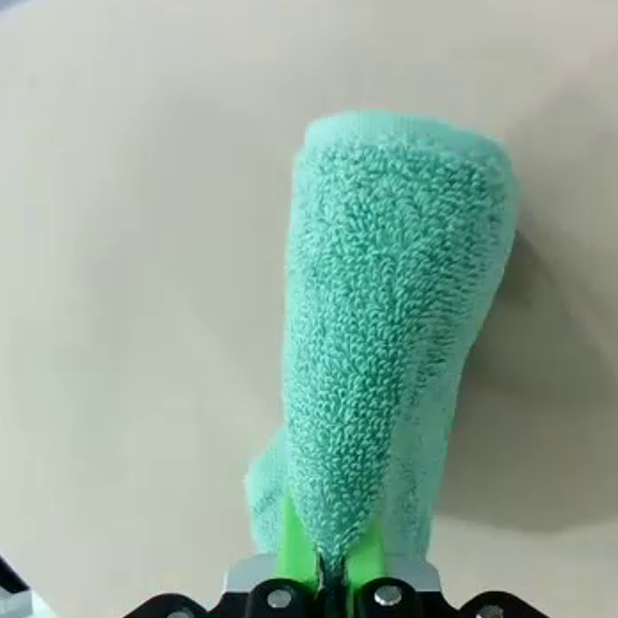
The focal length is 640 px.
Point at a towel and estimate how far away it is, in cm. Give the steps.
Position in the image: (402, 201)
Edge pixels: (351, 546), (416, 118)
Span in pixels = sqrt((416 - 351)**2 + (546 - 118)**2) = 433 px
Real span ~ 8.9 cm
Distance = focal length * real span / span in pixels = 640 * 8.9 / 433 = 13.2 cm
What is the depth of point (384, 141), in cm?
12.7
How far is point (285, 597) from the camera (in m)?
0.102
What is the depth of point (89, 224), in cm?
46.7
